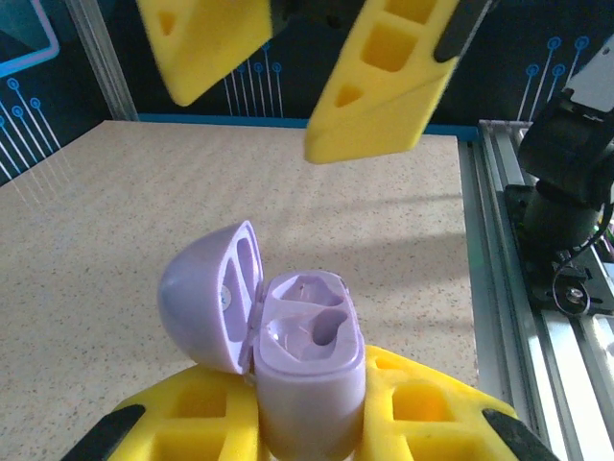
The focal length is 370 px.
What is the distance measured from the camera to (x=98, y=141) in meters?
0.706

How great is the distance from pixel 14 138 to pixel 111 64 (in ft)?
0.800

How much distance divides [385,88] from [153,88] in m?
0.817

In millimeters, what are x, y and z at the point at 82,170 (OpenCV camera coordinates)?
(-377, -100, 621)

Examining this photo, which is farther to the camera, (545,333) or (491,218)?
(491,218)

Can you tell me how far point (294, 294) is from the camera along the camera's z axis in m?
0.089

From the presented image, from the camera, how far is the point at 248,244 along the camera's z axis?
8.9cm

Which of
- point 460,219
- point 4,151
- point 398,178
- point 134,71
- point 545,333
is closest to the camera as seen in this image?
point 545,333

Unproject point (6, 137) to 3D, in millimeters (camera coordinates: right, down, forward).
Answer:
(-490, -150, 602)

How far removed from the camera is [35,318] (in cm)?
37.8

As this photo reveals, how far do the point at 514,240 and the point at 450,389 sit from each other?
0.407 meters

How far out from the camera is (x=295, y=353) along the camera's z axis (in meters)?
0.068

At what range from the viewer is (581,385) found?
11.24 inches

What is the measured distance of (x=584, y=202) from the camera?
12.82 inches

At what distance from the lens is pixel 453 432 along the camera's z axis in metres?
0.055

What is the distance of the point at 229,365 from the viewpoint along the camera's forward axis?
0.062 metres

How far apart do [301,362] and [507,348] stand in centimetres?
32.9

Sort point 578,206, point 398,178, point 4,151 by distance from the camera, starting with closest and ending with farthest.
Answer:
point 578,206 → point 398,178 → point 4,151

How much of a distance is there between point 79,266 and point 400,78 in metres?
0.459

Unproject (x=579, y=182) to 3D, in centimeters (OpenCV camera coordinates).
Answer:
(22.9, -3.9, 31.0)

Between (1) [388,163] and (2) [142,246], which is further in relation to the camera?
(1) [388,163]

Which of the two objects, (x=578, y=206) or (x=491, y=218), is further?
(x=491, y=218)

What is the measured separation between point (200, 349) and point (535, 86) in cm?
70.2
